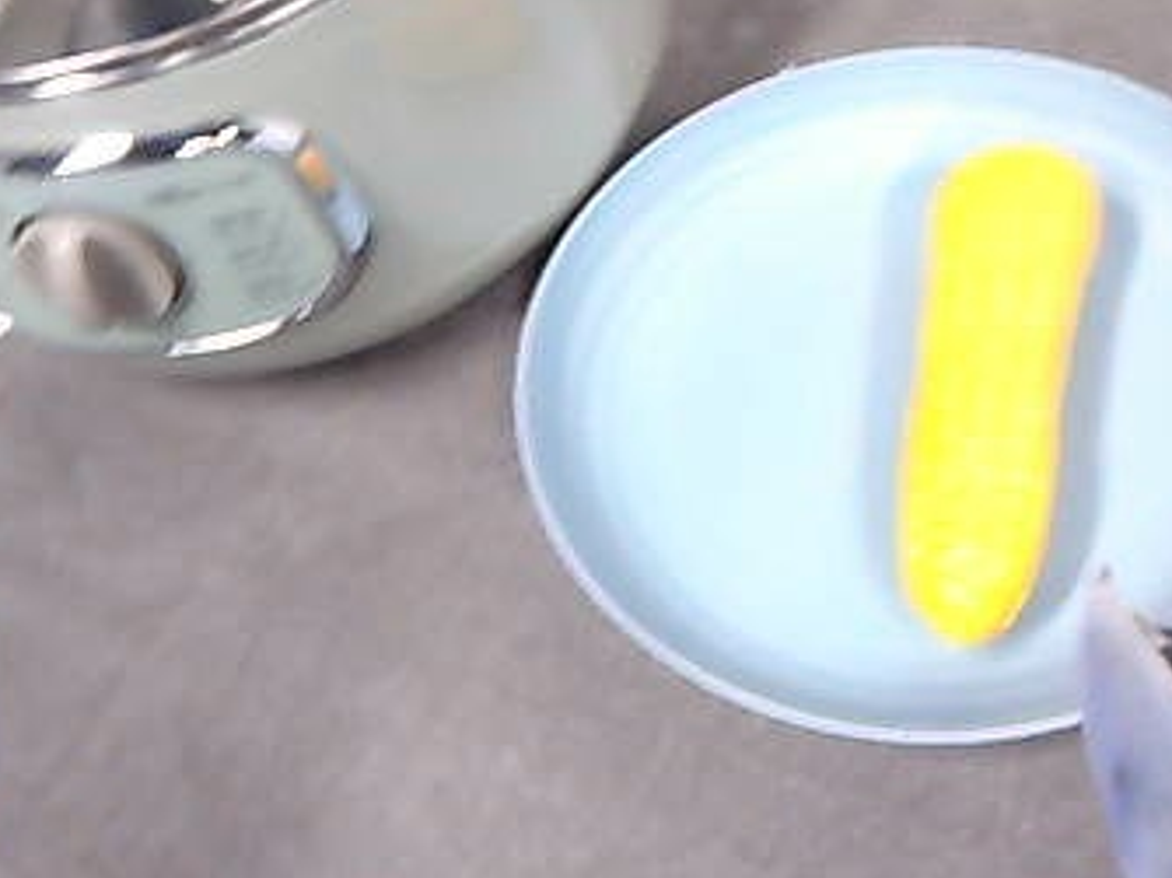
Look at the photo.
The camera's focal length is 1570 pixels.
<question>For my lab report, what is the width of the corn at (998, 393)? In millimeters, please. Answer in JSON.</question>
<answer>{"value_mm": 35}</answer>
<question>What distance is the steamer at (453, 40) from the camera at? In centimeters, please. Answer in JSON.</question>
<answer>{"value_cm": 37.4}</answer>
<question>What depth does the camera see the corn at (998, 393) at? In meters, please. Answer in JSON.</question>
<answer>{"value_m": 0.365}</answer>
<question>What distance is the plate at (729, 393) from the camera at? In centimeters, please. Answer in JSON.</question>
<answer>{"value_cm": 41.7}</answer>
